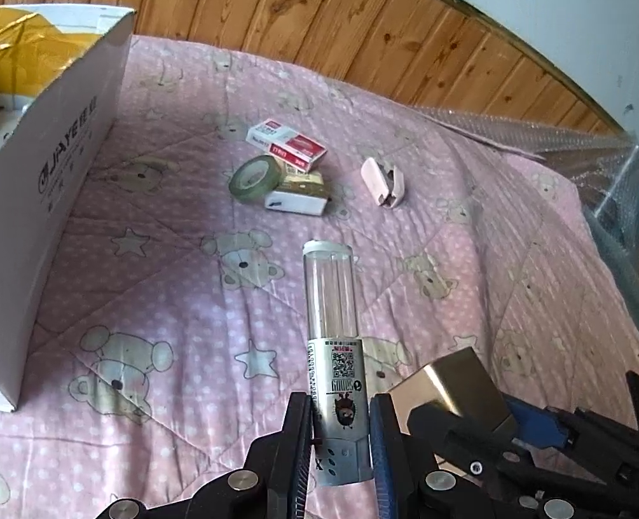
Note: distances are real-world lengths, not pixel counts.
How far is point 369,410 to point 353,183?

335mm

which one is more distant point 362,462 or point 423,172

Point 423,172

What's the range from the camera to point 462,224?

430mm

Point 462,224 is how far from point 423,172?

118mm

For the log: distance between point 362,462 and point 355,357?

33mm

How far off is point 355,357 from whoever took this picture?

120mm

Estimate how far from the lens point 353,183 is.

422mm

